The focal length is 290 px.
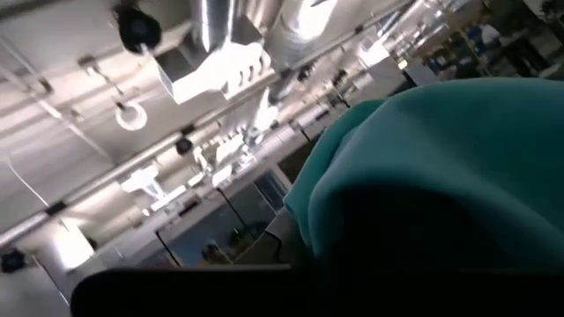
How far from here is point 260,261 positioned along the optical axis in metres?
0.059

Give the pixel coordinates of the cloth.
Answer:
(441, 176)

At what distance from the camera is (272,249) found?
0.065 m
